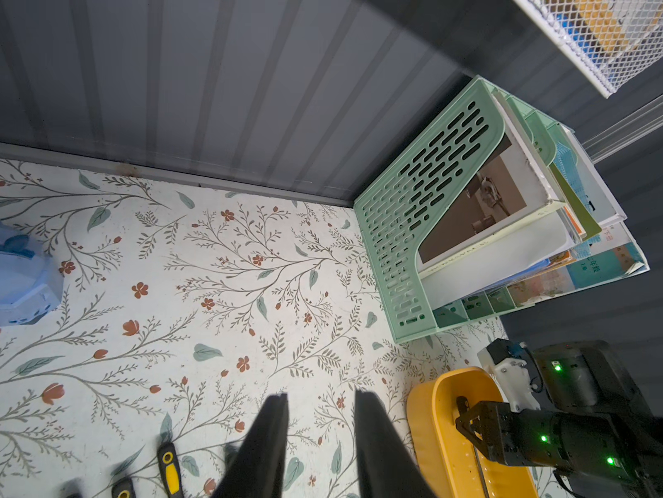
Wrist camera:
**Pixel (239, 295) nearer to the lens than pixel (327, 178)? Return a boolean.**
true

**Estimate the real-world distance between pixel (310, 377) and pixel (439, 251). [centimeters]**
23.8 centimeters

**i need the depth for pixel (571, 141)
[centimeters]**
48.3 centimeters

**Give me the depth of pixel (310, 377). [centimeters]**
36.4 centimeters

